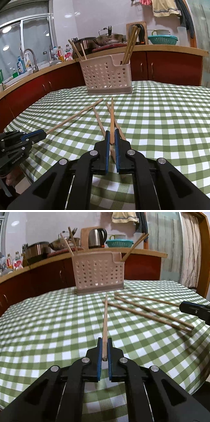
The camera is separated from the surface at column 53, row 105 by 40.3 centimetres.
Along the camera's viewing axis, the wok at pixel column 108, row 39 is 80.7 centimetres out.
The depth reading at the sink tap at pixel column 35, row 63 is 95.4 centimetres.
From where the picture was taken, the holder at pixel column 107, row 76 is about 33.9 centimetres away.
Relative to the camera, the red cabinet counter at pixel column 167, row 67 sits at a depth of 48.6 centimetres.
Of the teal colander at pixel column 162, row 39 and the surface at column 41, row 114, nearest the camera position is the surface at column 41, row 114.
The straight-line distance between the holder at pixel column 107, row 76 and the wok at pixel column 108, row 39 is 71.3 centimetres.
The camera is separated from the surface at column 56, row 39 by 118.1 centimetres.
